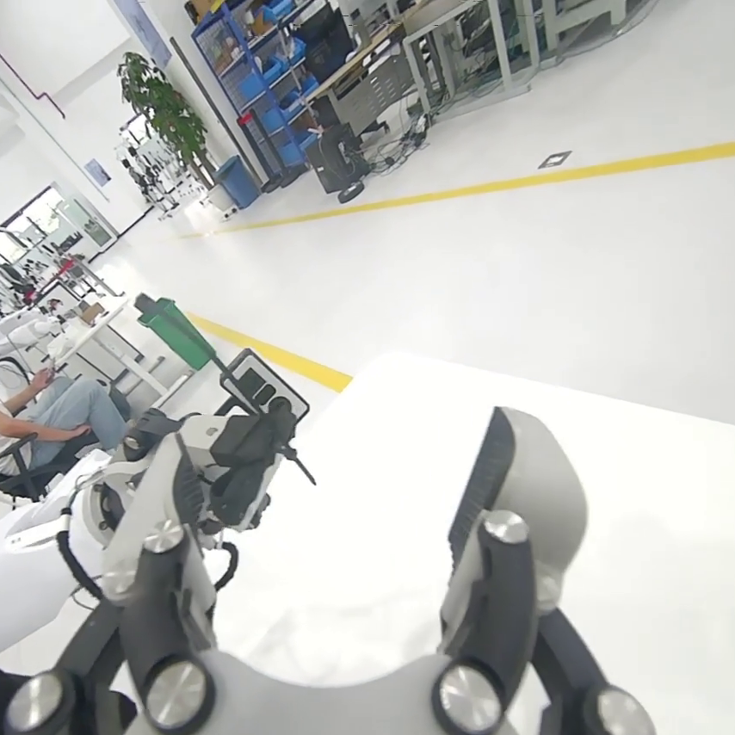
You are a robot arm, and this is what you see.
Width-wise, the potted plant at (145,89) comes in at 1.6 ft.
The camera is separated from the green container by 8.1 ft.
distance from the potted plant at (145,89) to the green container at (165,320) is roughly 12.6 ft
